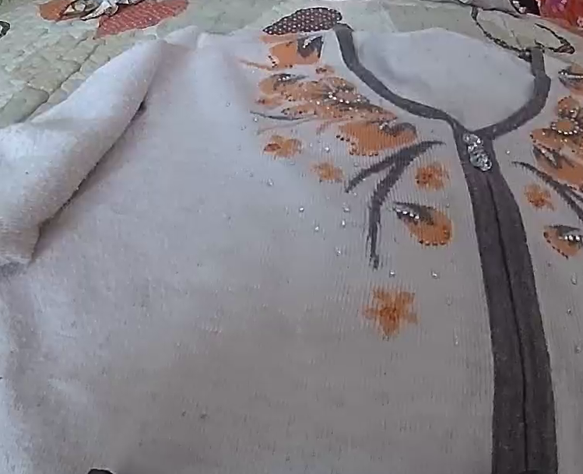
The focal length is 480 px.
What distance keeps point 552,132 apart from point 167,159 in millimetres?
202

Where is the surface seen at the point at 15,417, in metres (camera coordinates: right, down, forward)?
(-0.083, 0.049, 0.117)

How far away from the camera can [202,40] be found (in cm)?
32.6

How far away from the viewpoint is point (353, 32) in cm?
31.8

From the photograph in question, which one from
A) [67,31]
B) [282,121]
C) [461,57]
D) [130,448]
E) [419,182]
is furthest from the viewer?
[67,31]

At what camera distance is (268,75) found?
285mm

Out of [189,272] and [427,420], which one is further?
[189,272]

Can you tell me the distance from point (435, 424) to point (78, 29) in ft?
1.408

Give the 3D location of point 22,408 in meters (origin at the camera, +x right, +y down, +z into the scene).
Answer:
(-0.081, 0.046, 0.120)

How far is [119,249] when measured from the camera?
0.561ft

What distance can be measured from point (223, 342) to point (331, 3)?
0.370m

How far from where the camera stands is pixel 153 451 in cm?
11.3

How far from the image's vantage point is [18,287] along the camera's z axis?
155 mm

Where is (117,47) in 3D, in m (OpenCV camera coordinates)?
(-0.138, -0.157, 0.347)

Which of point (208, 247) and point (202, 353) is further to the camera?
point (208, 247)

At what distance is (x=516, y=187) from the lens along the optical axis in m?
0.200

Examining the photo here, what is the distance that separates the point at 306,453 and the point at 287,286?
5.8cm

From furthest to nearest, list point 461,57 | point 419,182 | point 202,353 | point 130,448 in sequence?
point 461,57
point 419,182
point 202,353
point 130,448

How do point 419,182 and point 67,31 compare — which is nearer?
point 419,182

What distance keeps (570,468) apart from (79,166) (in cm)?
21.7

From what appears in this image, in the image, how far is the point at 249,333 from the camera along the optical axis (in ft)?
0.468

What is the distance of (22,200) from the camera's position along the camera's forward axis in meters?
0.167

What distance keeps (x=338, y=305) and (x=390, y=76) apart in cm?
18.2
